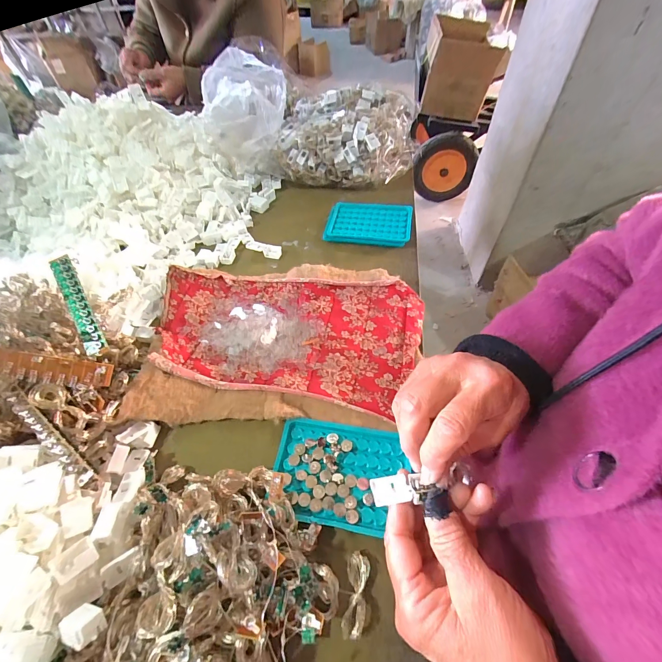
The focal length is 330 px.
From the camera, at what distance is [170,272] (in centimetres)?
45.6

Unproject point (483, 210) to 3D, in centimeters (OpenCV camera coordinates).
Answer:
(60.1, -47.5, 131.3)

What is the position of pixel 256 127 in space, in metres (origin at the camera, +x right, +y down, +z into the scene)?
(-0.129, -0.350, 0.571)

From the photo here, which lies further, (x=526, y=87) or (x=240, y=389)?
(x=526, y=87)

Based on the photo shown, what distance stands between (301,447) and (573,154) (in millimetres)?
1168

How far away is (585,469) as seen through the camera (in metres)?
0.214

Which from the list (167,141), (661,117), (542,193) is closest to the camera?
(167,141)

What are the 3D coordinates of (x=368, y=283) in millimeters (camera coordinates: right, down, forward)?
(52, -67, 465)

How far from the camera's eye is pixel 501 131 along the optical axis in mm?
1139

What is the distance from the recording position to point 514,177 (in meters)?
1.081

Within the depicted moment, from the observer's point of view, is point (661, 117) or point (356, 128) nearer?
point (356, 128)

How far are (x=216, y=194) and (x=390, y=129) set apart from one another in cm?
32.6

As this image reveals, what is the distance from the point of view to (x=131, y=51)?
890mm

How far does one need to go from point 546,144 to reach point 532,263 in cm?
42.2

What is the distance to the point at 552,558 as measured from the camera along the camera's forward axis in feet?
0.700

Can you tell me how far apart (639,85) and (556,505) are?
3.677 feet

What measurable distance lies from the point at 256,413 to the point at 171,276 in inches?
9.30

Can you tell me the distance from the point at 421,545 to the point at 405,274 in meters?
0.342

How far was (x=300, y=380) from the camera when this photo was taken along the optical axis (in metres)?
0.378

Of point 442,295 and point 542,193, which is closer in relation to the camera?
point 542,193

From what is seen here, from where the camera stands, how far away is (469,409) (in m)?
0.220

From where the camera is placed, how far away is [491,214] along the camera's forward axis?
1.256 meters

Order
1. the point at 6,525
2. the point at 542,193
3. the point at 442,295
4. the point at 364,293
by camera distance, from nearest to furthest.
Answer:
the point at 6,525 → the point at 364,293 → the point at 542,193 → the point at 442,295
